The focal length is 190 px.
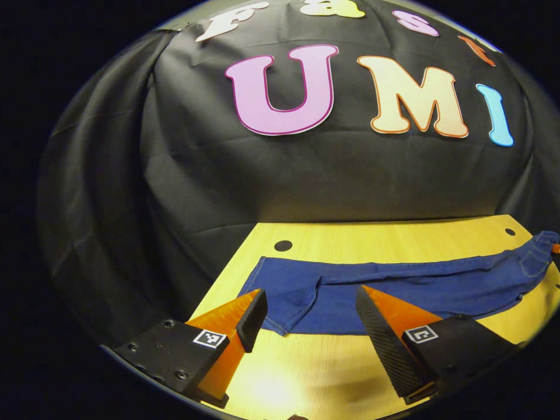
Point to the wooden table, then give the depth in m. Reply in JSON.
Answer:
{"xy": [380, 236], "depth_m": 0.490}

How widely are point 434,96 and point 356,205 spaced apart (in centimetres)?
47.1

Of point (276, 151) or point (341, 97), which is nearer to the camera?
point (341, 97)

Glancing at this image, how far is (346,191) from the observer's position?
526 millimetres

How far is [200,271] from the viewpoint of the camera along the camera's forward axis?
0.80 metres

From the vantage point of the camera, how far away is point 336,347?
0.21m

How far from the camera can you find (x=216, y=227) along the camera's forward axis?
720 millimetres

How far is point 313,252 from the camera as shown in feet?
1.60

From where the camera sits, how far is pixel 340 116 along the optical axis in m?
0.40

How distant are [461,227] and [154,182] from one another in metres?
1.20

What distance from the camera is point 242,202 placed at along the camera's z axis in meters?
0.64

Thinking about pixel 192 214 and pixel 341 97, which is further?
pixel 192 214

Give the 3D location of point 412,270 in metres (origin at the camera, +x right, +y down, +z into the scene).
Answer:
(0.294, 0.159, 0.322)

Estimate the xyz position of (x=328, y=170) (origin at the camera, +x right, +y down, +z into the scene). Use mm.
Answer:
(133, -127, 501)

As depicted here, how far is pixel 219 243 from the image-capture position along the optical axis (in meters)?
0.74

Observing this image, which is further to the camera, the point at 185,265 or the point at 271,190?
the point at 185,265

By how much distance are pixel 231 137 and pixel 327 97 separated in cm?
29.4

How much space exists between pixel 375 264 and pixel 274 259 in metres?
0.26
